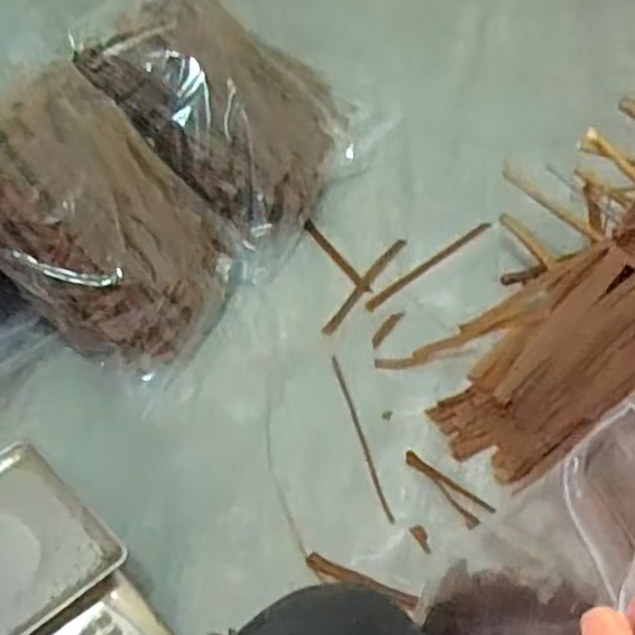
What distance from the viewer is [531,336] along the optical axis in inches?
44.37

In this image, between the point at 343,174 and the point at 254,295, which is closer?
the point at 254,295

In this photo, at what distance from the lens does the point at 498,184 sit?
1388 millimetres

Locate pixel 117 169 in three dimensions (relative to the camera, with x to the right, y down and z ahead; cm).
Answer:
(-28.8, -20.0, 114.8)

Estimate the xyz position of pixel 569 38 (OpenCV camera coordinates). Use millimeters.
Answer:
(577, -610, 1812)

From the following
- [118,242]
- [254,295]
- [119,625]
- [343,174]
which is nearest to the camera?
[119,625]

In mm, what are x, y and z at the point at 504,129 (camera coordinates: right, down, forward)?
(370, -353, 1535)

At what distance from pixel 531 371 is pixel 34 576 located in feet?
2.39

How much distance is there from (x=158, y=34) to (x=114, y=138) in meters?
0.25

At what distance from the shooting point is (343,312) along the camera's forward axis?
1.23m

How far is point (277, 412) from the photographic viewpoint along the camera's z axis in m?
1.10

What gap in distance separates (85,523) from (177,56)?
788 millimetres

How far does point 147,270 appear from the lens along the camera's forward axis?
44.57 inches

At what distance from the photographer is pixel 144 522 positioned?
1.01 meters

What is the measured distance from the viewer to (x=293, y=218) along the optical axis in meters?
1.33

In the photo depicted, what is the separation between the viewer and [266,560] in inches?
36.26

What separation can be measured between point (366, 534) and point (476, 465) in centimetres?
18.4

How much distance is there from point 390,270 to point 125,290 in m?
0.44

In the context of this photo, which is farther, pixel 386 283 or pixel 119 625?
pixel 386 283

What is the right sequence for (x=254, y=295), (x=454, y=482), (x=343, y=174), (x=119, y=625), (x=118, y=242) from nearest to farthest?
(x=119, y=625), (x=454, y=482), (x=118, y=242), (x=254, y=295), (x=343, y=174)

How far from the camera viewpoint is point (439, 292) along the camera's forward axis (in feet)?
4.09

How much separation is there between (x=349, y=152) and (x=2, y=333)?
28.20 inches

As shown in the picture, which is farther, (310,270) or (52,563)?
(310,270)
